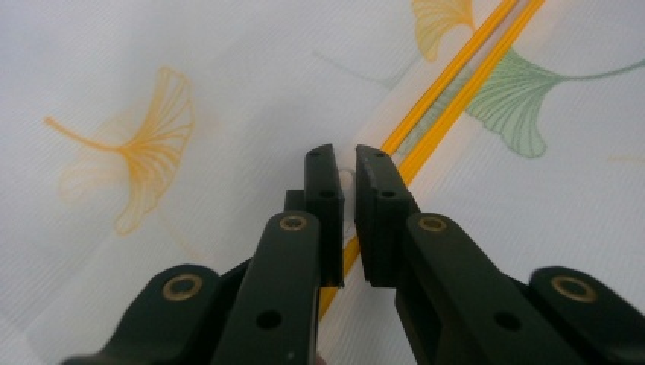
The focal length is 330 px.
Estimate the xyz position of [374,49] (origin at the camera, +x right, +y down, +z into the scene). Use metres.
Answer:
(0.021, -0.052, 0.130)

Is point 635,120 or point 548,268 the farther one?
point 635,120

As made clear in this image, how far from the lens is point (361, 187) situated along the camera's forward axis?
0.094 meters

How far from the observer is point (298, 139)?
120 mm

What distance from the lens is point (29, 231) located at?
10.9cm

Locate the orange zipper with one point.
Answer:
(448, 79)

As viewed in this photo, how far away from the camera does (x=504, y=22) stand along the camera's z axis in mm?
135

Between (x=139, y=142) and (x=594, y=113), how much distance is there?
0.168m

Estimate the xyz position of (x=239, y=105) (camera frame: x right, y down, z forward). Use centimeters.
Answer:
(-3.0, -2.8, 12.2)

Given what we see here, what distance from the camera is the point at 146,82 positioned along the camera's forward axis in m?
0.122

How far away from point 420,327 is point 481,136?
0.080m

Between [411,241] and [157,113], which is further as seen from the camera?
[157,113]

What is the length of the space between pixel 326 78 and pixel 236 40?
0.038 meters

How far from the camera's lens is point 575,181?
0.116 m

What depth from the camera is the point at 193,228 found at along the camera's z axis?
11.1cm

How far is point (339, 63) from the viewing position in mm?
128

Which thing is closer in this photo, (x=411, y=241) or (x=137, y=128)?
(x=411, y=241)

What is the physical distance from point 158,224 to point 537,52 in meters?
0.157
